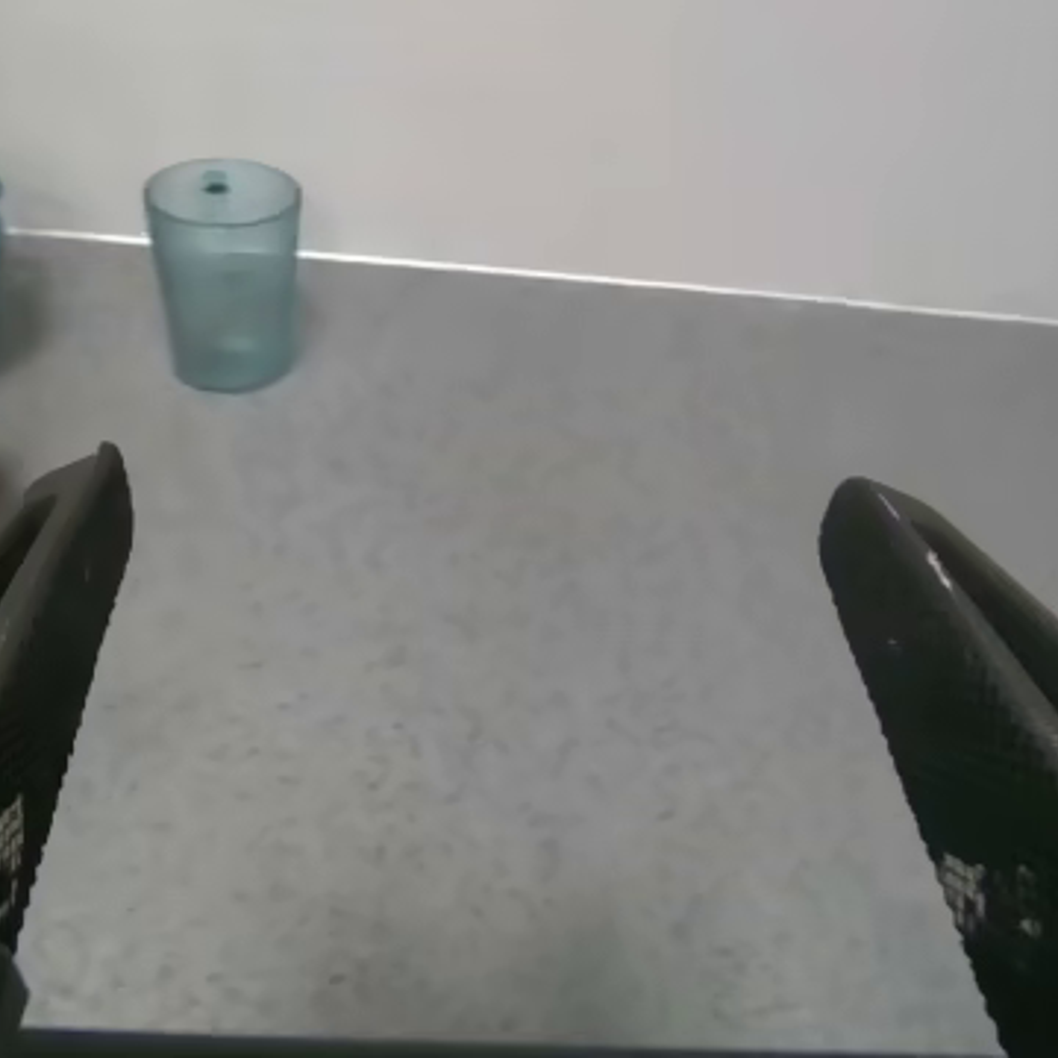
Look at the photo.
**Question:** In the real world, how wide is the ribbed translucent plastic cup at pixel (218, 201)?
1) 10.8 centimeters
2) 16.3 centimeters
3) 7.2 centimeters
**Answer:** 3

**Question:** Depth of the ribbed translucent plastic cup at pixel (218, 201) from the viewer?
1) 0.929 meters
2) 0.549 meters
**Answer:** 2

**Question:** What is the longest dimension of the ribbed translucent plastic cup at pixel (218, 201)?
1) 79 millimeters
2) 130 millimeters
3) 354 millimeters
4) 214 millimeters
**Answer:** 2

